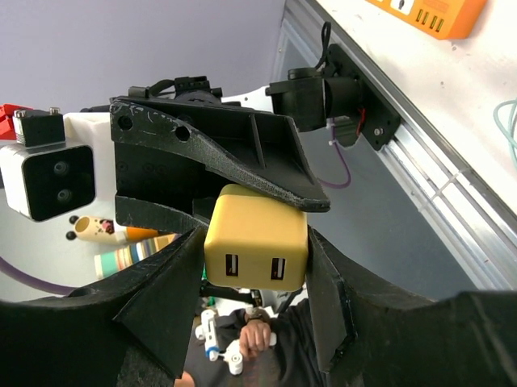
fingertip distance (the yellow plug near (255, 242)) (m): 0.028
